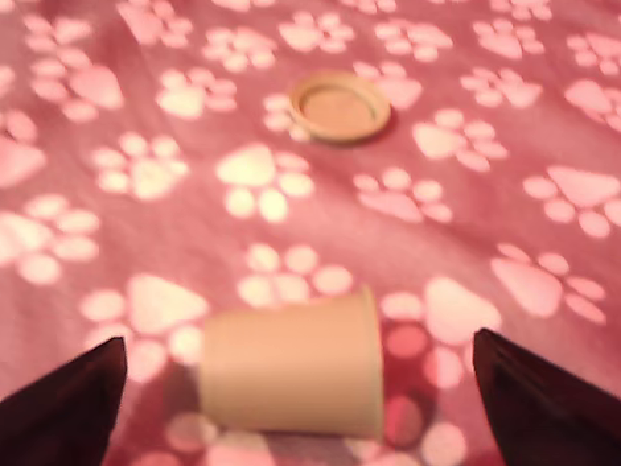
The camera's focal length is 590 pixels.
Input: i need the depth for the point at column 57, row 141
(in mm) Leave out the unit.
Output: 197
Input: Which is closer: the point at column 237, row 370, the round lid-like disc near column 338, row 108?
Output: point at column 237, row 370
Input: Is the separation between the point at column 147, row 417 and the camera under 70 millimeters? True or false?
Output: False
